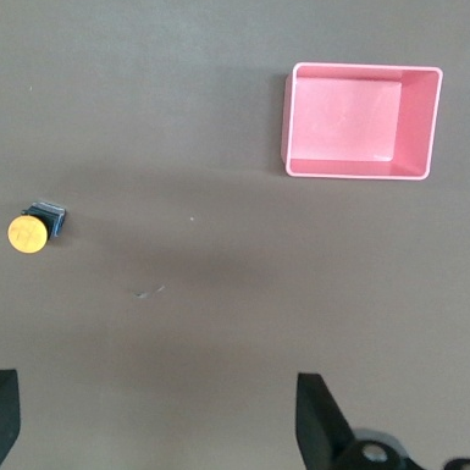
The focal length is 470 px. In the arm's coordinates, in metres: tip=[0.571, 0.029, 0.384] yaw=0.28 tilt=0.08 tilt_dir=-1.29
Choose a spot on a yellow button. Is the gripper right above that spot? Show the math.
Yellow button: pixel (28, 236)
Where the gripper would land: (180, 198)
Gap right in the picture: about -0.148 m
Gap up in the picture: about -0.022 m
Picture right, in the arm's axes = (cos(yaw), sin(yaw)) = (cos(0.28), sin(0.28)) = (0.961, 0.276)
Picture up, in the arm's axes = (-sin(yaw), cos(yaw)) = (-0.276, 0.961)
Move = gap right * picture right + gap up * picture up = -0.148 * (0.961, 0.276) + (-0.022) * (-0.276, 0.961) = (-0.136, -0.062) m
New position = tip + move = (0.571, 0.029) + (-0.136, -0.062) = (0.435, -0.033) m
Length of the move = sqrt((-0.136)^2 + (-0.062)^2) = 0.149 m
Lined up (within 0.02 m)? 0.149 >= 0.02, so no
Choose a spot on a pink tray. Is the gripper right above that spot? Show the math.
Pink tray: pixel (357, 120)
Where the gripper would land: (180, 198)
Gap right in the picture: about 0.196 m
Gap up in the picture: about 0.086 m
Picture right, in the arm's axes = (cos(yaw), sin(yaw)) = (cos(0.28), sin(0.28)) = (0.961, 0.276)
Picture up, in the arm's axes = (-sin(yaw), cos(yaw)) = (-0.276, 0.961)
Move = gap right * picture right + gap up * picture up = 0.196 * (0.961, 0.276) + 0.086 * (-0.276, 0.961) = (0.165, 0.137) m
New position = tip + move = (0.571, 0.029) + (0.165, 0.137) = (0.736, 0.166) m
Length of the move = sqrt(0.165^2 + 0.137^2) = 0.214 m
Lined up (within 0.02 m)? 0.214 >= 0.02, so no
